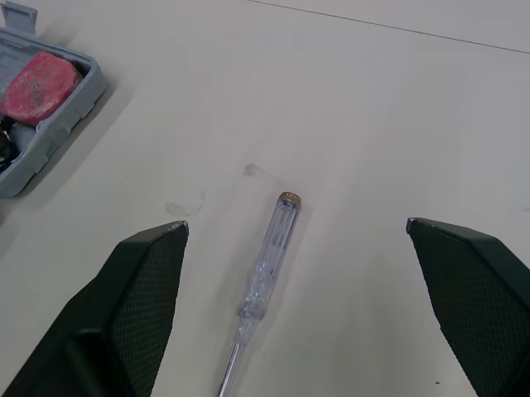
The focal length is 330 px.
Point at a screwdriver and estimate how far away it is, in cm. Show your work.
Pixel: (262, 280)
Edge pixels: (245, 291), (268, 299)
Apparent size = sqrt((268 - 245)^2 + (299 - 291)^2) = 24 px
Physical size: about 1.2 cm
Depth = focal length * physical size / apparent size = 330 * 1.2 / 24 = 16.5 cm
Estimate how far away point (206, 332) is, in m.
0.159
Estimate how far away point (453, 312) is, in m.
0.078
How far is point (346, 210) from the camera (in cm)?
17.4
